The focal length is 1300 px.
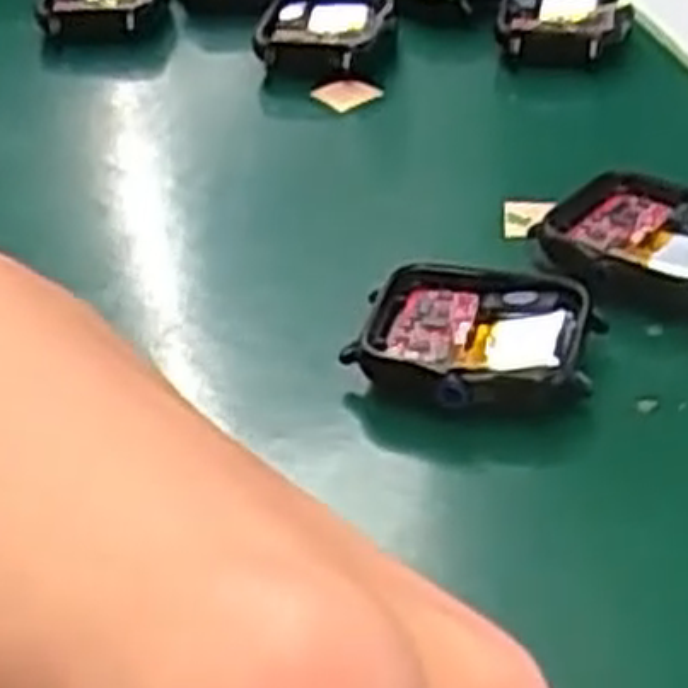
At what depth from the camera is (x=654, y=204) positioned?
0.969 feet

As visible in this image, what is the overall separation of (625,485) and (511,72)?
176mm

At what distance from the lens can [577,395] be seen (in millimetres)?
247

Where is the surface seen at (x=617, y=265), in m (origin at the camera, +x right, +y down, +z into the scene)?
(0.058, -0.017, 0.275)

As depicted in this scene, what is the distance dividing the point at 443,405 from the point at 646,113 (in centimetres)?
16.2

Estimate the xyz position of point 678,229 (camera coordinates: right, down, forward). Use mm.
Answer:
(74, -25, 289)

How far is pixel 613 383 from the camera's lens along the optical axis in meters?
0.256

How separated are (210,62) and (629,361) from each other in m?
0.180

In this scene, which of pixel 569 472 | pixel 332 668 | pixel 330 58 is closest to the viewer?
pixel 332 668

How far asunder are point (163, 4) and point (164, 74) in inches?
1.28

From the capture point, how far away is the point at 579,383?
24.6cm

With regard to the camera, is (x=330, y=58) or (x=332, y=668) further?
(x=330, y=58)

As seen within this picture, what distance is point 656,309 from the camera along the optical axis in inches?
10.69

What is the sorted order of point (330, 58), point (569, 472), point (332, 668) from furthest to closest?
point (330, 58) > point (569, 472) > point (332, 668)

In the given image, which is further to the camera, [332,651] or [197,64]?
[197,64]

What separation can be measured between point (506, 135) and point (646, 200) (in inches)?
4.09

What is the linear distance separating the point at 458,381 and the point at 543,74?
16.4 cm

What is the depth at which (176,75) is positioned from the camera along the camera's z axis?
38.5cm

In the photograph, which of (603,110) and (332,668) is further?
(603,110)

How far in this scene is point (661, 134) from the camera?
1.210 feet

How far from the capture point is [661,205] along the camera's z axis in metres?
0.296

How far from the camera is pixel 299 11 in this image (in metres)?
0.398

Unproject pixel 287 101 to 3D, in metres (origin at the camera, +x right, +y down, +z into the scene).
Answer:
(-0.015, -0.067, 0.370)
